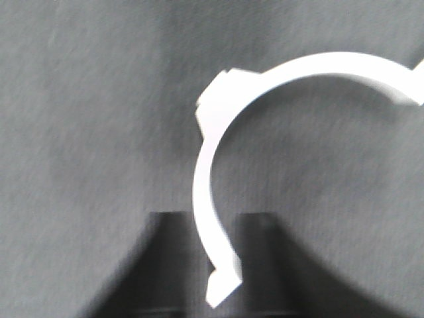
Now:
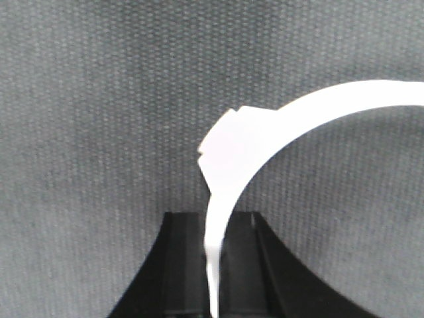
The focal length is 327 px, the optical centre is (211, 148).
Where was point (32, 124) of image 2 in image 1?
[80, 84]
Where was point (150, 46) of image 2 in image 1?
[170, 26]
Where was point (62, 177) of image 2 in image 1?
[100, 125]
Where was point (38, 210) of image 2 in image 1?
[79, 151]
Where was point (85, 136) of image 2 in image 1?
[118, 93]
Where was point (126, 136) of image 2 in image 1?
[148, 93]
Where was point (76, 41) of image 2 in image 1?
[117, 22]
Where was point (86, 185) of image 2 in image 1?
[117, 131]
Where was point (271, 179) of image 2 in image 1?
[257, 128]
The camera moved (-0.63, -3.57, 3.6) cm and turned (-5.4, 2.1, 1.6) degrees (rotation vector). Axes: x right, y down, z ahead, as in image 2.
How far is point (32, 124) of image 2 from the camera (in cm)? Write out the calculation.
In image 1: (80, 84)
Lens distortion: small
With the camera's turn undone = (80, 84) rotated by (5.4, -2.1, -1.6) degrees = (60, 54)
Parallax in y = 54 − 124 = -70 px
Pixels from centre = 54 − 148 = -94 px
Depth = (focal length × move down − pixels from centre × move ahead) ÷ parallax = (327 × (-3.57) − (-94) × 3.6) ÷ (-70) = (-1167.39 − (-338.4)) ÷ (-70) = -828.99 ÷ (-70) = 11.8 cm
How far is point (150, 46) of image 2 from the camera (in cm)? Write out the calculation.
In image 1: (170, 26)
Lens distortion: small
With the camera's turn undone = (170, 26) rotated by (5.4, -2.1, -1.6) degrees = (152, -10)
Parallax in y = -10 − 46 = -56 px
Pixels from centre = -10 − 148 = -158 px
Depth = (focal length × move down − pixels from centre × move ahead) ÷ parallax = (327 × (-3.57) − (-158) × 3.6) ÷ (-56) = (-1167.39 − (-568.8)) ÷ (-56) = -598.59 ÷ (-56) = 10.7 cm
